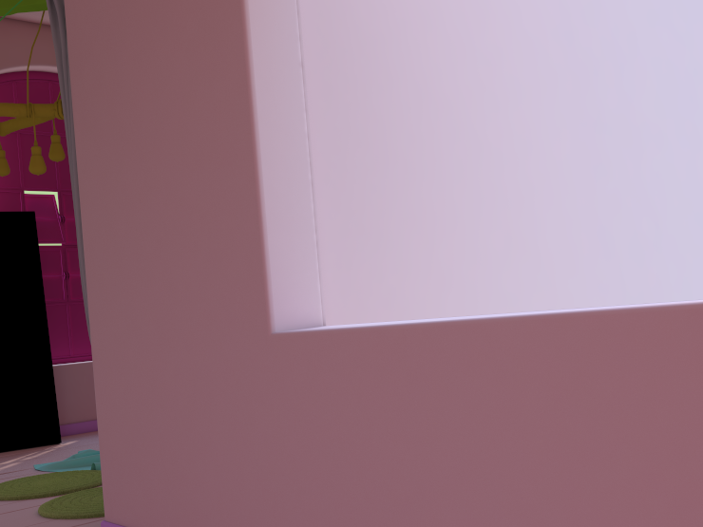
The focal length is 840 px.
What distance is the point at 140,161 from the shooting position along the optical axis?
351 cm

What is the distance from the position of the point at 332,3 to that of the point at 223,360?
143cm

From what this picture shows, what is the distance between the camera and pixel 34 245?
8.07 metres

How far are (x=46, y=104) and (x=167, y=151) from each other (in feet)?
8.00

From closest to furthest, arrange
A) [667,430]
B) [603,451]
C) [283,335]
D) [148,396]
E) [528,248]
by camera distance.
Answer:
[667,430], [603,451], [283,335], [148,396], [528,248]

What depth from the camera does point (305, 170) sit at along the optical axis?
119 inches

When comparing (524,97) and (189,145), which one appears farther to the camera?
(524,97)

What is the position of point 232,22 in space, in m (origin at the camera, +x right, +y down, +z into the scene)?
(-0.41, -0.84, 2.98)

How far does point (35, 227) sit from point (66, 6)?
14.9 feet

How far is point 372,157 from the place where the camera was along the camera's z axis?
3.36 m

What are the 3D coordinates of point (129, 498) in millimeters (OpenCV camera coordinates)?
(-972, 1033, 3667)

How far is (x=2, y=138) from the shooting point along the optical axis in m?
8.47

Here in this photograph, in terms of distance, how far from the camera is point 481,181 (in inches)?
149

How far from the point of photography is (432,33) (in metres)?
3.68

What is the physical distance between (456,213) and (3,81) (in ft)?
21.1

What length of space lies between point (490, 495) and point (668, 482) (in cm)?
51

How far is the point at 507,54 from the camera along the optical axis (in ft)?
13.2

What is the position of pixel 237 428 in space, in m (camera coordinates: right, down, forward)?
(-0.41, 0.60, 3.02)

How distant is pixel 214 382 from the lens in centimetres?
313

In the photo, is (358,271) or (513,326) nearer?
(513,326)

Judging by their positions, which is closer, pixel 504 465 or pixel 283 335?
pixel 504 465

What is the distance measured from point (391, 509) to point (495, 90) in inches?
86.8

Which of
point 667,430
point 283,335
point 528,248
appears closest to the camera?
point 667,430
